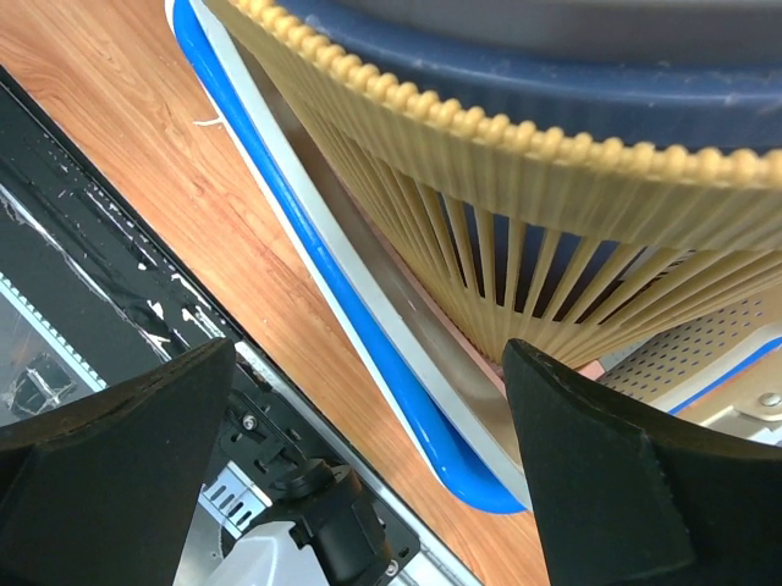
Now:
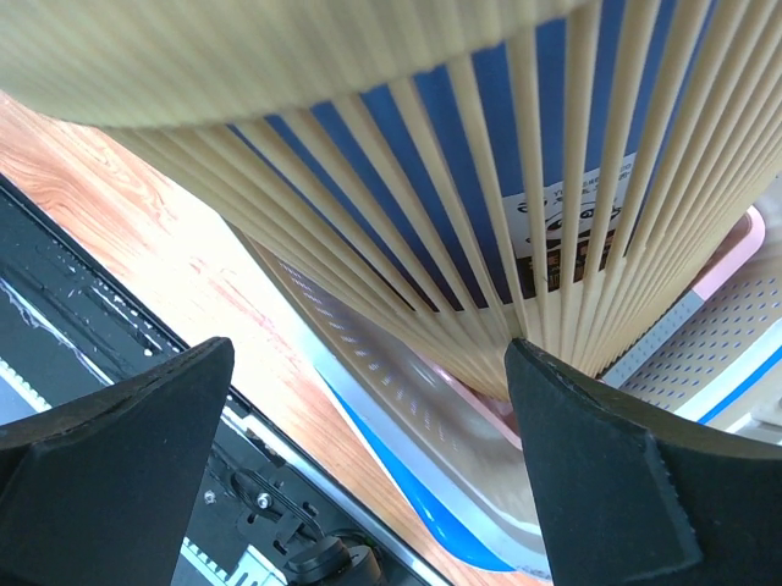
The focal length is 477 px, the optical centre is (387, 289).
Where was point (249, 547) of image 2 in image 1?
[230, 463]
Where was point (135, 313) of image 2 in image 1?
[130, 224]
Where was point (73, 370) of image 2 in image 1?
[61, 273]
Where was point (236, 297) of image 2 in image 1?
[239, 223]
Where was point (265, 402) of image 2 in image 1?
[258, 330]
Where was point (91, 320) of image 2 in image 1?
[82, 225]
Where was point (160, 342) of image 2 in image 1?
[156, 258]
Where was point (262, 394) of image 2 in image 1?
[256, 323]
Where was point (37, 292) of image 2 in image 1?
[23, 187]
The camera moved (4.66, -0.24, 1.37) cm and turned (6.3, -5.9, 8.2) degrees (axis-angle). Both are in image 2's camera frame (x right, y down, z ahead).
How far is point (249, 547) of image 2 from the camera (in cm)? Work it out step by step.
Same point in image 1: (230, 463)
Lens distortion: small
With the camera's turn undone = (230, 463) rotated by (-6.3, 5.9, -8.2) degrees = (307, 538)
Shift in x = 307 - 249 = 58 px
Pixels from centre = 307 - 387 = -80 px
Depth = (focal length · move right - pixels from centre · move ahead) / shift = (477 · 4.66 - (-80) · 1.37) / 58 = (2222.82 - (-109.6)) / 58 = 2332.42 / 58 = 40.2 cm
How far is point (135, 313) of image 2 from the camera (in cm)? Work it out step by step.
Same point in image 1: (130, 224)
Lens distortion: small
With the camera's turn undone = (130, 224) rotated by (-6.3, 5.9, -8.2) degrees = (189, 310)
Shift in x = 189 - 135 = 54 px
Pixels from centre = 189 - 387 = -198 px
Depth = (focal length · move right - pixels from centre · move ahead) / shift = (477 · 4.66 - (-198) · 1.37) / 54 = (2222.82 - (-271.26)) / 54 = 2494.08 / 54 = 46.2 cm
